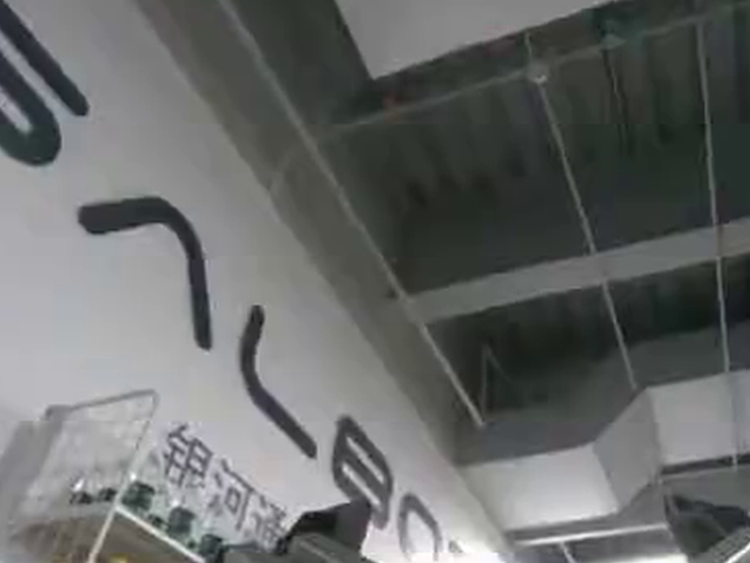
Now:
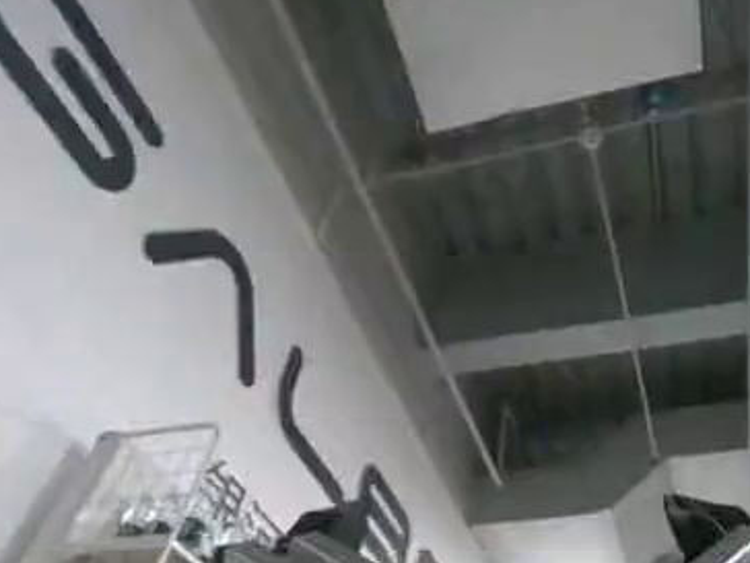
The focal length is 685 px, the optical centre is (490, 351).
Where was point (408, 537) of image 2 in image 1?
[391, 484]
